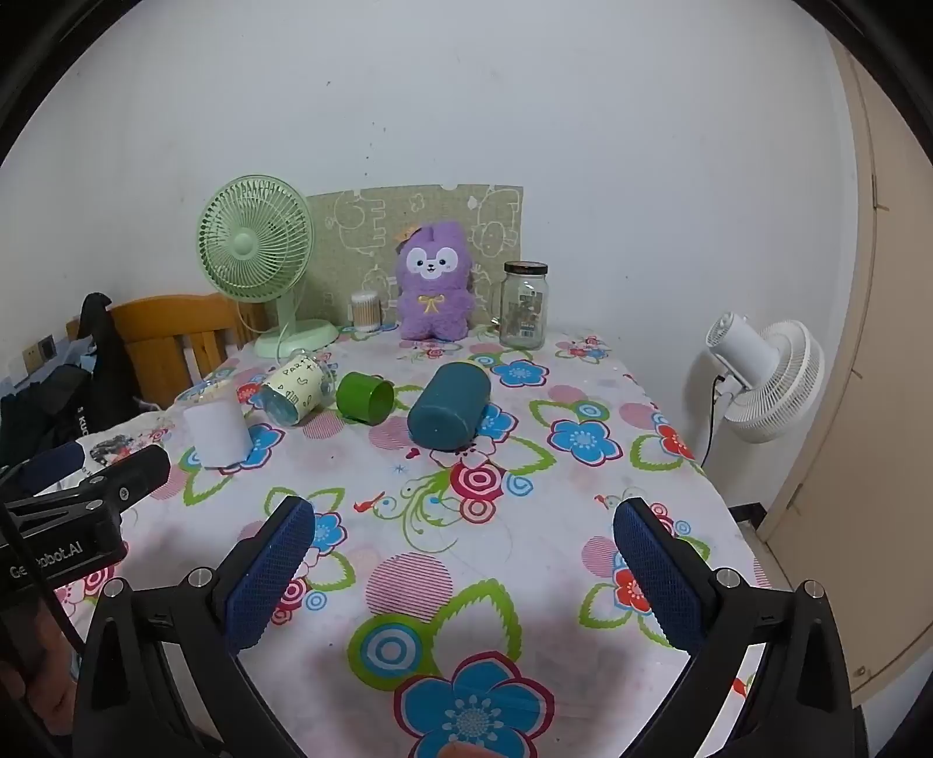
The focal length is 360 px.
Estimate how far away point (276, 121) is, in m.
0.507
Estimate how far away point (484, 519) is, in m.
0.272
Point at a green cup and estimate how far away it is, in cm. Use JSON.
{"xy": [364, 398], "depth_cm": 37.1}
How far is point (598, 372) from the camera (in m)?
0.513
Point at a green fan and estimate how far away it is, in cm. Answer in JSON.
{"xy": [254, 227], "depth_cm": 43.7}
